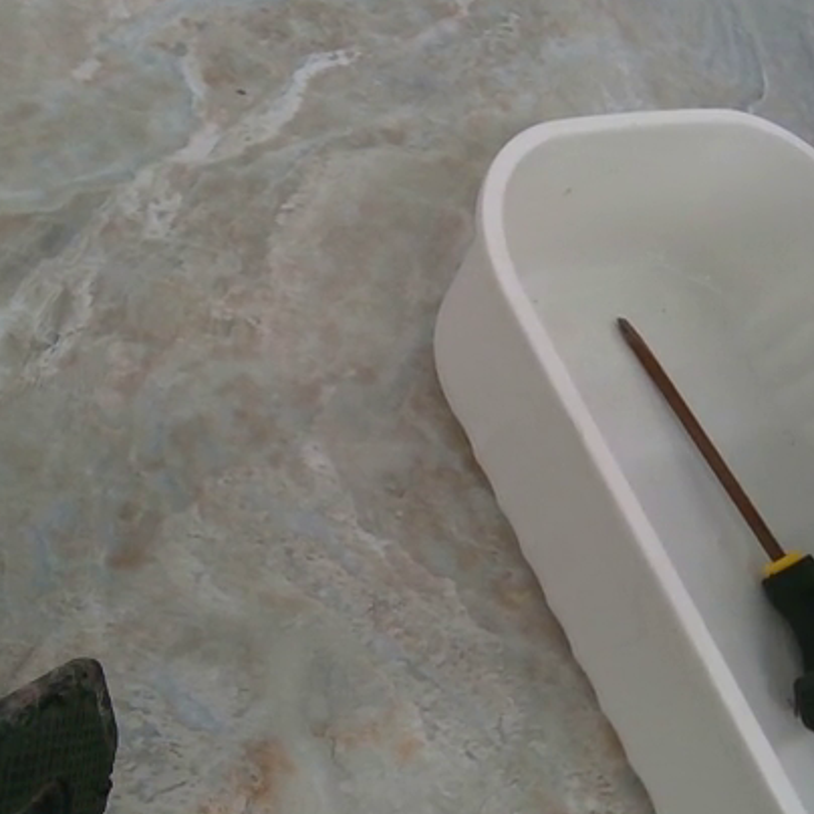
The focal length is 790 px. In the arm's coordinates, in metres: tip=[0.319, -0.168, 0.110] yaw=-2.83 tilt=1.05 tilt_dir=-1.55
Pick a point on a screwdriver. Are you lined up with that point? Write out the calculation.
Screwdriver: at (798, 591)
Going straight down, the gripper lands at: (286, 776)
Gap right in the picture ≈ 0.150 m
Gap up in the picture ≈ 0.057 m
Picture right, in the arm's axes = (cos(yaw), sin(yaw)) = (cos(-2.83), sin(-2.83)) = (-0.952, -0.307)
Picture up, in the arm's axes = (-sin(yaw), cos(yaw)) = (0.307, -0.952)
Move = gap right × picture right + gap up × picture up = 0.150 × (-0.952, -0.307) + 0.057 × (0.307, -0.952) = (-0.125, -0.100) m
Goal = tip + move = (0.319, -0.168) + (-0.125, -0.100) = (0.194, -0.268) m
Length of the move = √((-0.125)² + (-0.100)²) = 0.160 m
Lined up (within 0.02 m)? 0.160 ≥ 0.02, so no
